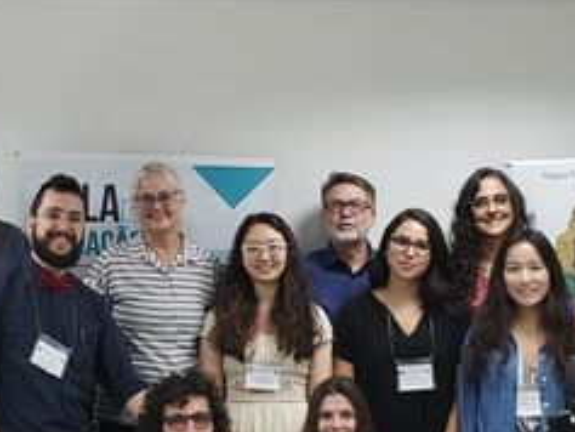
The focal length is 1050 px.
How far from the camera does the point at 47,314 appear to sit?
137 inches

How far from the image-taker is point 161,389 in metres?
3.02

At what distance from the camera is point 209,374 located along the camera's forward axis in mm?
3691

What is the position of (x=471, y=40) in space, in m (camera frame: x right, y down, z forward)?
(0.82, -0.80, 4.92)

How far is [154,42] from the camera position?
15.6ft

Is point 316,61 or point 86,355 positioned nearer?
point 86,355

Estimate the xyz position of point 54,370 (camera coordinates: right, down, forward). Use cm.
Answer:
(-78, 51, 342)

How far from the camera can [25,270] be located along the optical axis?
3.51m

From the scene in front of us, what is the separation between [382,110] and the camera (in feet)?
15.9

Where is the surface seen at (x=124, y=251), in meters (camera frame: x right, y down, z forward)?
(-0.63, 0.14, 4.02)

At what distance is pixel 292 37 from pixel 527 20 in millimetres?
1075

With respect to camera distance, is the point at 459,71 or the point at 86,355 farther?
the point at 459,71

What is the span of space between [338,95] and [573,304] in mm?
1519

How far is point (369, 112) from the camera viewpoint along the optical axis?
4.85 m

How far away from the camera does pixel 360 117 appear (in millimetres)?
4841

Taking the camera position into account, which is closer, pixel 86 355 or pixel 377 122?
pixel 86 355

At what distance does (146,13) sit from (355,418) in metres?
2.43

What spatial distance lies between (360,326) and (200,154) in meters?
1.31

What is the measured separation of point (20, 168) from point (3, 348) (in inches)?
49.3

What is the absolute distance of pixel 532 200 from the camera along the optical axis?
4.63 metres

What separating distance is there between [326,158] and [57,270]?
161 centimetres
